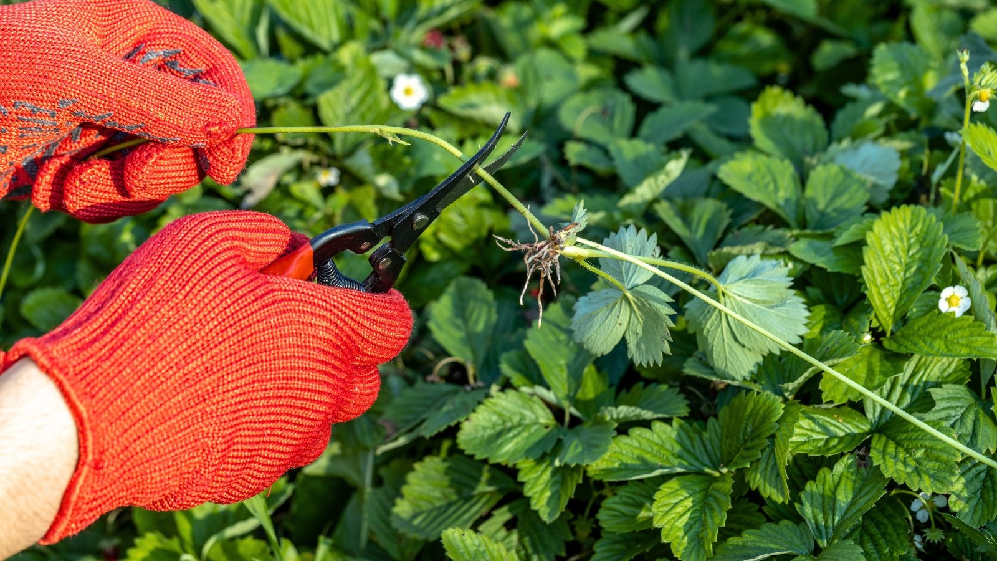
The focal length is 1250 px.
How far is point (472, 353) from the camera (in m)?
0.61
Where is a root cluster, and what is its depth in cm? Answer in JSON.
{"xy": [539, 260], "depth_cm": 47.1}
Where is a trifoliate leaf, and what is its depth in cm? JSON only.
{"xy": [694, 442], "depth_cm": 52.5}
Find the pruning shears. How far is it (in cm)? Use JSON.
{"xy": [389, 229], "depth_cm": 49.1}
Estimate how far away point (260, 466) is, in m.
0.46
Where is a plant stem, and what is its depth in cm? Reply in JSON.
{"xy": [390, 137], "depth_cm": 52.7}
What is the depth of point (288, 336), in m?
0.45
